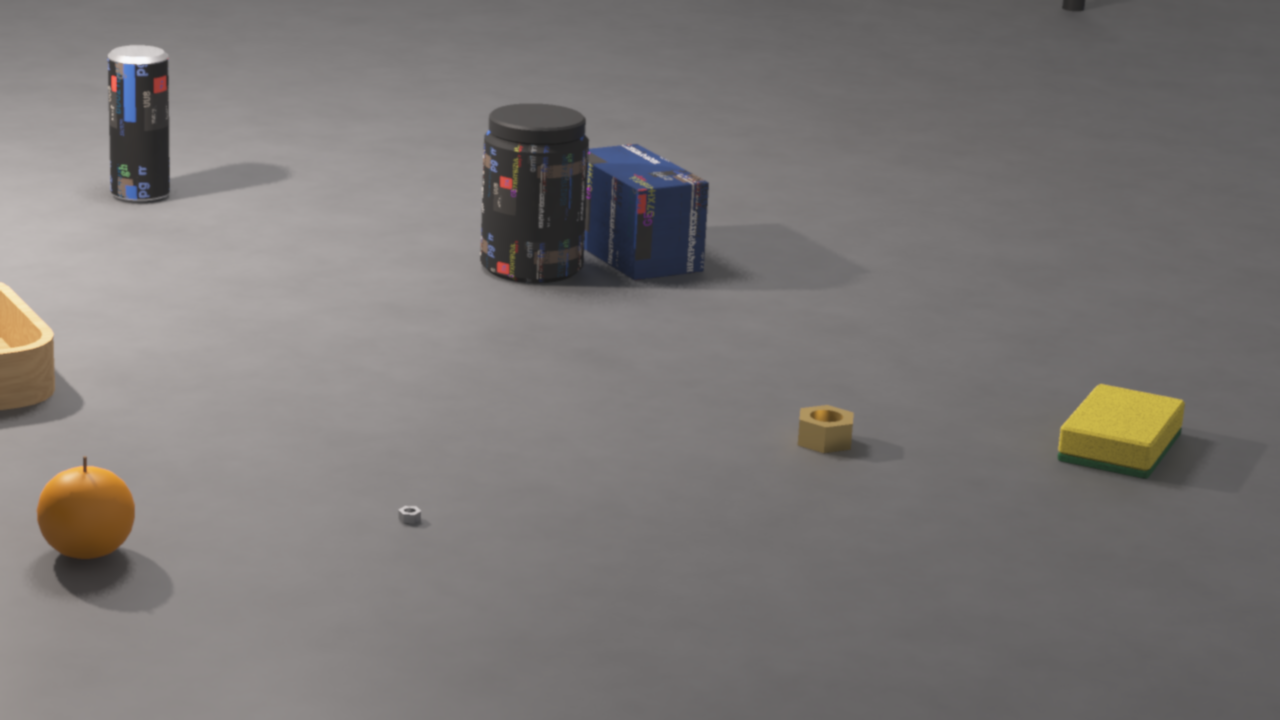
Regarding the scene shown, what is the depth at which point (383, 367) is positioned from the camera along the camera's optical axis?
2001 mm

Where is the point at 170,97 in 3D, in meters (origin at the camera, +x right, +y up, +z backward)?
(-0.483, 0.270, -2.703)

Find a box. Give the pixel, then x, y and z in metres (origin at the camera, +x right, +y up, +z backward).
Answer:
(644, 213), at (0.004, 0.123, -2.207)

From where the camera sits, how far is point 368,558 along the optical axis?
1678 mm

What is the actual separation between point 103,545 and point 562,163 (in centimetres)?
65.9

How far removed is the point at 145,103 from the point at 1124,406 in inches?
36.40

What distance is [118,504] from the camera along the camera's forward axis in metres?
1.637

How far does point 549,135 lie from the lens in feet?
7.087

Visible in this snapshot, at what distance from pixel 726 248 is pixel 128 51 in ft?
1.832

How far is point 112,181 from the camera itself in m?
2.359

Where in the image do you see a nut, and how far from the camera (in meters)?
(825, 429), 1.876 meters

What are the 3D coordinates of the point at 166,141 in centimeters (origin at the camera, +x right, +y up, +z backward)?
(-42.4, 19.6, -235.4)

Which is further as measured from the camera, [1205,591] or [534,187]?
[534,187]

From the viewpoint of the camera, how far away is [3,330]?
2.002 m

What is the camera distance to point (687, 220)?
2.231m

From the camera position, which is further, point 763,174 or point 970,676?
point 763,174

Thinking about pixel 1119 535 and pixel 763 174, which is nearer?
pixel 1119 535

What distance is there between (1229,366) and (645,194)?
0.499 metres

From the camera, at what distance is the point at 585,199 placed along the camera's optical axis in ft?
7.254
